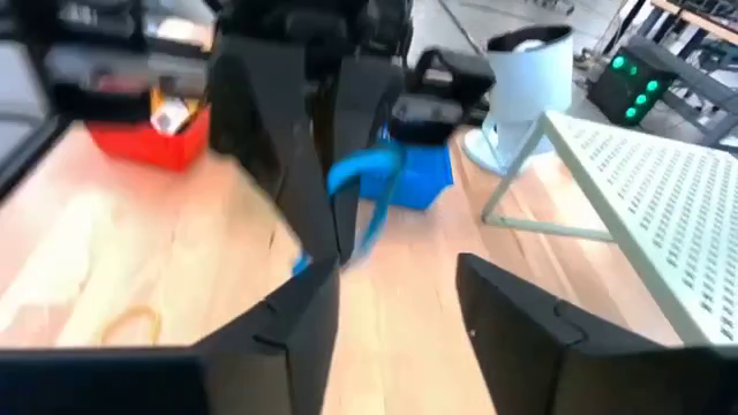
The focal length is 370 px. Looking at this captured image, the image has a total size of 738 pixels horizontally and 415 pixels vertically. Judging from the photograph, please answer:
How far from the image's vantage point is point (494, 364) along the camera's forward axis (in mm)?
83

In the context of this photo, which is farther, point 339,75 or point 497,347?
point 339,75

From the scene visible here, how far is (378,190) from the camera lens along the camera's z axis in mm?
430

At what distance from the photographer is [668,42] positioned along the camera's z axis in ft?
10.734

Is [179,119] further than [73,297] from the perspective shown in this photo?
Yes

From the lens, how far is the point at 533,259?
1.433 feet

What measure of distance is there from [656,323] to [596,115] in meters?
3.197

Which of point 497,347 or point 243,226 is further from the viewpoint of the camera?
point 243,226

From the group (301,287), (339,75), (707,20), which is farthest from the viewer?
(707,20)

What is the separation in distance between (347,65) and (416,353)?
0.256m

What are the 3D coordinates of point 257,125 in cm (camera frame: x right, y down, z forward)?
(-4.1, -3.0, 13.8)

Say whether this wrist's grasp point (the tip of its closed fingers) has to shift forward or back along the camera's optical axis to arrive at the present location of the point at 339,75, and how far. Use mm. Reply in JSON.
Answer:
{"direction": "forward", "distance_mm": 36}

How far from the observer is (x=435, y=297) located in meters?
0.365

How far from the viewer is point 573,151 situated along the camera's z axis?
1.046 feet

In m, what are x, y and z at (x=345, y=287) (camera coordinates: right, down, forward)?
(-0.021, 0.077, 0.350)

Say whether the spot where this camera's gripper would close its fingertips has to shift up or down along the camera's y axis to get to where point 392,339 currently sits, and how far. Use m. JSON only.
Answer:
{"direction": "down", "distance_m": 0.098}

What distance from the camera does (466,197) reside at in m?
0.491

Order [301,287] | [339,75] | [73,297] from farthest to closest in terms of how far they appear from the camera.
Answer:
[73,297] → [339,75] → [301,287]

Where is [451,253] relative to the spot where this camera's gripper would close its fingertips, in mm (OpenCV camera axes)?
(82, 34, 305)

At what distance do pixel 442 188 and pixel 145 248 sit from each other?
297 mm

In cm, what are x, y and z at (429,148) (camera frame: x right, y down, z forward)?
(3.6, -3.3, 21.6)

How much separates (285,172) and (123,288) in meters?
0.250

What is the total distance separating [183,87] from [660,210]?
0.329m

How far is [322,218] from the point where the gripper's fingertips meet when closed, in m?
0.034

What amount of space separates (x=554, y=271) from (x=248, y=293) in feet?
1.103

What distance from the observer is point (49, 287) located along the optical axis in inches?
11.23

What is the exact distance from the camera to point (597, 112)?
312.8cm
